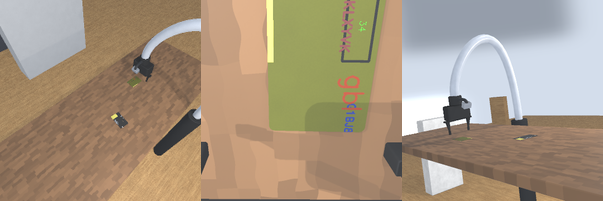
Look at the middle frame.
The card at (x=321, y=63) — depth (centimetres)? 14.0
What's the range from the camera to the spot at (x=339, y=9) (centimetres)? 12.9
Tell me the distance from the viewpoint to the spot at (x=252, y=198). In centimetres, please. 18.1
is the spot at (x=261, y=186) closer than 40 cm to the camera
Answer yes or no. yes
